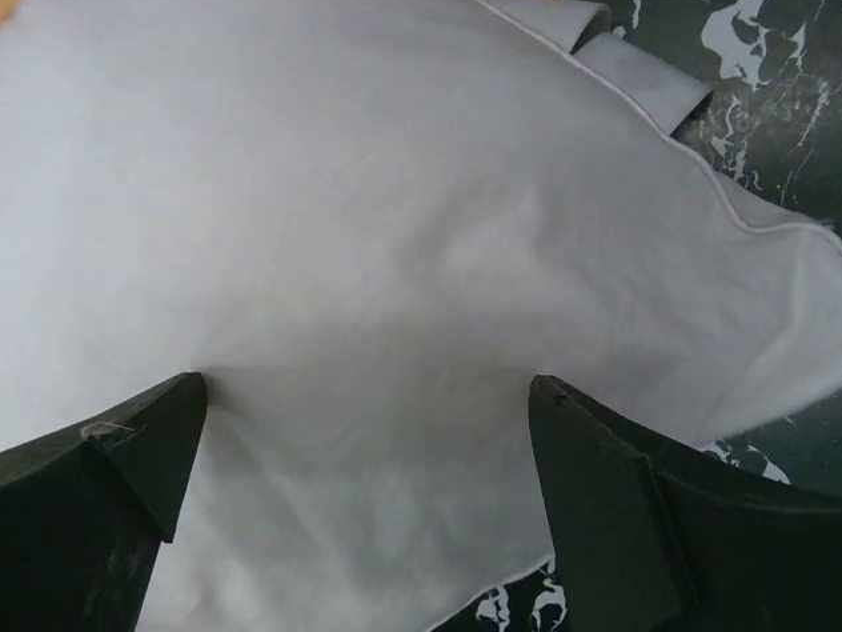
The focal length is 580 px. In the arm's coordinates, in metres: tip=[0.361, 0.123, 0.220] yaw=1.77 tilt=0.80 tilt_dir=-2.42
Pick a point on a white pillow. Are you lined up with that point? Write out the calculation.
White pillow: at (316, 195)
Spot straight below the gripper: (388, 372)
Error right in the image ≈ -0.024 m
Error up in the image ≈ 0.049 m
Image right, in the arm's axes = (cos(yaw), sin(yaw)) = (cos(1.77), sin(1.77)) = (-0.198, 0.980)
Image up, in the arm's axes = (-sin(yaw), cos(yaw)) = (-0.980, -0.198)
Move = error right · image right + error up · image up = -0.024 · (-0.198, 0.980) + 0.049 · (-0.980, -0.198) = (-0.043, -0.033) m
New position = tip + move = (0.361, 0.123) + (-0.043, -0.033) = (0.318, 0.090) m
Distance to move = √((-0.043)² + (-0.033)²) = 0.054 m
Lined up (within 0.02 m)? 0.054 ≥ 0.02, so no
